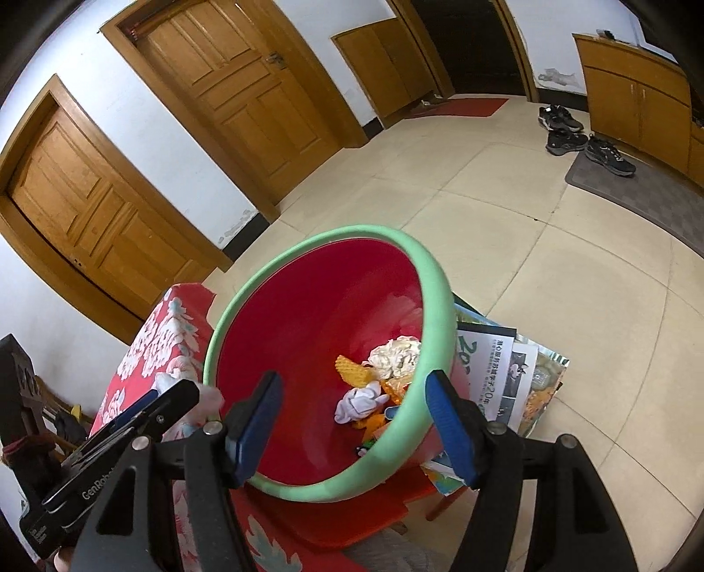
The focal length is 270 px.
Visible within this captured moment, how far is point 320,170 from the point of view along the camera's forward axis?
185.5 centimetres

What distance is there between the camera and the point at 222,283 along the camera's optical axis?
1599mm

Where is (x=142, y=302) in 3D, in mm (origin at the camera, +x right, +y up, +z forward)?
(-1593, 29, 1599)

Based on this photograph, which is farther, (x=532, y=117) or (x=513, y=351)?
(x=532, y=117)

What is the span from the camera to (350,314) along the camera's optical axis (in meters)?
0.355

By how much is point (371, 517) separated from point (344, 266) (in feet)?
0.873

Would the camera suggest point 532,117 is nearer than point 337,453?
No

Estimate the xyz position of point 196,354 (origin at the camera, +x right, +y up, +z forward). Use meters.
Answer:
(-0.188, -0.058, 0.282)

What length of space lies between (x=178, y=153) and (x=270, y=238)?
81.3cm

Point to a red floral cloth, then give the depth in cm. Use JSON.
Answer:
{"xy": [149, 348], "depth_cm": 31.7}

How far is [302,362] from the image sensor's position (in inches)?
13.94

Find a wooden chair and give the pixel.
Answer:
(65, 444)

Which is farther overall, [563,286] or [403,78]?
[403,78]

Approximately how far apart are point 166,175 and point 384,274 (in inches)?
62.64

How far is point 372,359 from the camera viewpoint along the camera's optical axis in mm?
410

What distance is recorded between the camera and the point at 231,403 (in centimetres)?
24.9

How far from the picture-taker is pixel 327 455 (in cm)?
30.8

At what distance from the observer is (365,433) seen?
36.6 centimetres

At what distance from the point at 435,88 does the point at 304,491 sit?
2.680 meters
